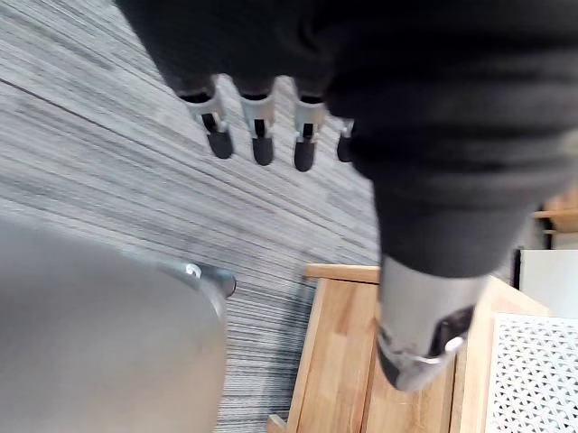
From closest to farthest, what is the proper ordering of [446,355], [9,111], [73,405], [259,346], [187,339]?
[446,355] < [73,405] < [187,339] < [9,111] < [259,346]

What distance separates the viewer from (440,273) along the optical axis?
2.75 inches

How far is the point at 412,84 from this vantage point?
0.048 metres

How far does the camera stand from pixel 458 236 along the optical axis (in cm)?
6.4

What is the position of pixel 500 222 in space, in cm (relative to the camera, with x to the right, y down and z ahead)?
(4.7, -0.1, 6.3)

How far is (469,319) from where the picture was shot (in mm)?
79

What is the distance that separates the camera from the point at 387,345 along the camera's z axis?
0.093 metres

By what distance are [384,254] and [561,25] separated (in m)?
0.057

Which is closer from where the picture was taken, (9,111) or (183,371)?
(183,371)

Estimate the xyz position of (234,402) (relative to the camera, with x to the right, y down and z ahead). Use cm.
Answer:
(-14.9, 42.8, 66.3)

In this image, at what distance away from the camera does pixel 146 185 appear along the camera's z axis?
56.5cm

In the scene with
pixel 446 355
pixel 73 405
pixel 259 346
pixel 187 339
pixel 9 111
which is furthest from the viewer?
pixel 259 346

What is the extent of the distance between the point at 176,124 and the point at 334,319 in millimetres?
587

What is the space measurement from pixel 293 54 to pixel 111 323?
14.0 centimetres

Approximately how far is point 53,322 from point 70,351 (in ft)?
0.048

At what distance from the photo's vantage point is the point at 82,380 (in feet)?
0.385

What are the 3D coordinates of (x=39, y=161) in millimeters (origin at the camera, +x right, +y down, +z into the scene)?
(-451, -113, 481)

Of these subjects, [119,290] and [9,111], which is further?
[9,111]

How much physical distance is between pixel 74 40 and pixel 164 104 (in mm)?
179

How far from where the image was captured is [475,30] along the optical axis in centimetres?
4.1

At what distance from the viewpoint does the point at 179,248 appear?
23.60 inches

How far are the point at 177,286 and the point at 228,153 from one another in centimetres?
9.0

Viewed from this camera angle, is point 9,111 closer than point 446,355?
No
